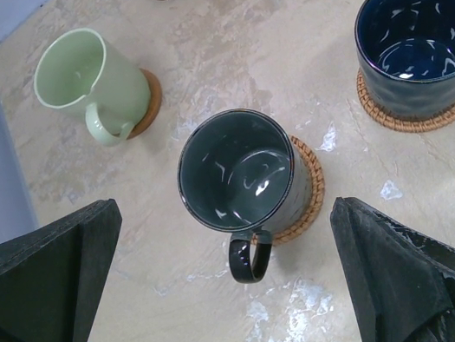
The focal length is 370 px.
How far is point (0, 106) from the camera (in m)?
0.541
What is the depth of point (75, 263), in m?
0.111
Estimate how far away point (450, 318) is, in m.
0.070
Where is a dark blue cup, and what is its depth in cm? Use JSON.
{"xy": [431, 17], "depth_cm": 29.2}
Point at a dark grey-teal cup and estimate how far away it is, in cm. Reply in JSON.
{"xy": [244, 185], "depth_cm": 34.7}
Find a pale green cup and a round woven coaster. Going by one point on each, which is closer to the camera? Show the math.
Pale green cup: pixel (112, 102), depth ≈ 36.7 cm
Round woven coaster: pixel (407, 126), depth ≈ 32.0 cm
Depths: 32.0 < 36.7
Closer to the camera: round woven coaster
